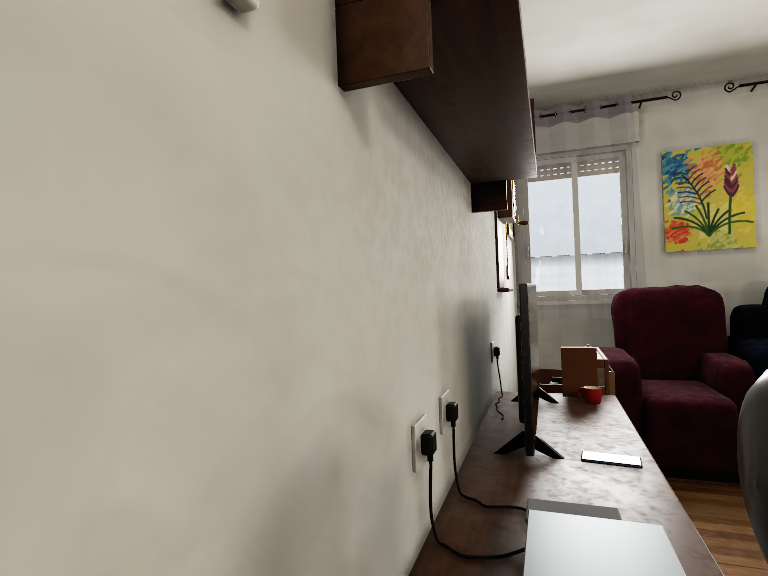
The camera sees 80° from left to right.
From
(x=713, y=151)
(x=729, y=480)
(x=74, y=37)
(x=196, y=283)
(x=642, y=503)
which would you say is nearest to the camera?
(x=74, y=37)

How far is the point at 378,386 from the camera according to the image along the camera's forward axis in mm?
678

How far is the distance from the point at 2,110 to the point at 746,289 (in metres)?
3.992

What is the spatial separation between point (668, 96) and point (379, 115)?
3.494 meters

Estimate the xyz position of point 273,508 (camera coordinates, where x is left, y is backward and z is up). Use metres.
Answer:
(0.100, -0.416, -0.199)

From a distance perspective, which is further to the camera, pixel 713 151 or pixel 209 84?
pixel 713 151

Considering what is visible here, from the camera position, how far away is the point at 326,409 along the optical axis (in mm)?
520

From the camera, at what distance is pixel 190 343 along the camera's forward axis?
0.327 meters

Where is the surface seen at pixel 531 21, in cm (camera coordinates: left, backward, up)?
(-76.7, -239.4, 138.6)

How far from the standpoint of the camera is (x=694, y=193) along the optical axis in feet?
10.651

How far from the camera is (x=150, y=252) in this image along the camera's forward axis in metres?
0.297

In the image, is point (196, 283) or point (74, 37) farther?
point (196, 283)

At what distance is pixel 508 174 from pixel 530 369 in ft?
2.160

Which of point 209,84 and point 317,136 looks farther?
point 317,136

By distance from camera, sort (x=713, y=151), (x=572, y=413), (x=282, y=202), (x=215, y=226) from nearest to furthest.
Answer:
(x=215, y=226) → (x=282, y=202) → (x=572, y=413) → (x=713, y=151)

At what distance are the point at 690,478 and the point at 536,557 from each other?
2292 millimetres

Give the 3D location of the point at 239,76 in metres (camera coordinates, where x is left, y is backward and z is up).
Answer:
(0.123, -0.392, 0.180)

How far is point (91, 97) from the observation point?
0.262 meters

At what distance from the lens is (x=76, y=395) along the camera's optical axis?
0.248 m

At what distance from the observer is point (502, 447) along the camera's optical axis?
1.298 metres

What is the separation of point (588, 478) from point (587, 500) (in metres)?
0.124

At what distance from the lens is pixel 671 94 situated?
130.55 inches

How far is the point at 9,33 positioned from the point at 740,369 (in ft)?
10.261
